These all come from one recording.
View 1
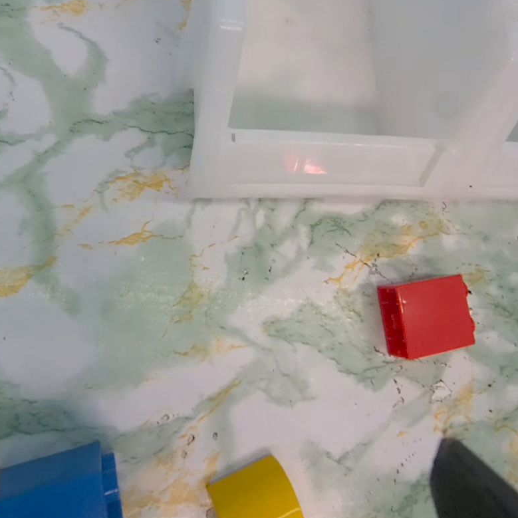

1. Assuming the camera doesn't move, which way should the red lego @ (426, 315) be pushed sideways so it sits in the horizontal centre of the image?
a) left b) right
a
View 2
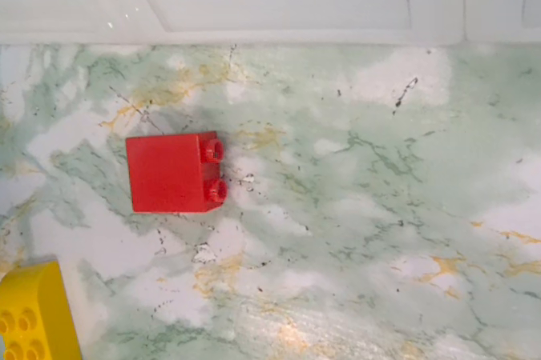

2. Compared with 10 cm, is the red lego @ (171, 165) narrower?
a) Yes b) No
a
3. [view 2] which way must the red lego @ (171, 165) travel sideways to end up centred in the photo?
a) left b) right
b
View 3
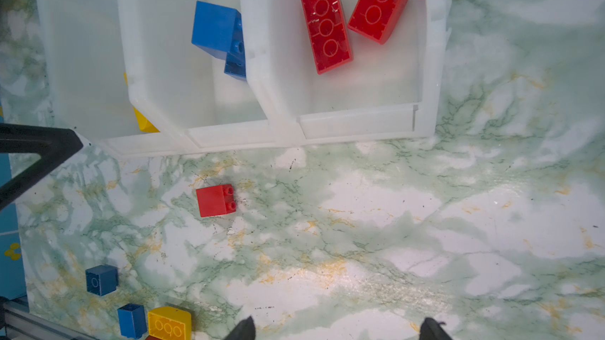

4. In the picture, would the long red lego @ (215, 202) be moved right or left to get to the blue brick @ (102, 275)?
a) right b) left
b
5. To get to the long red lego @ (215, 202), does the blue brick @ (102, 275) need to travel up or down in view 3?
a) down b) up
b
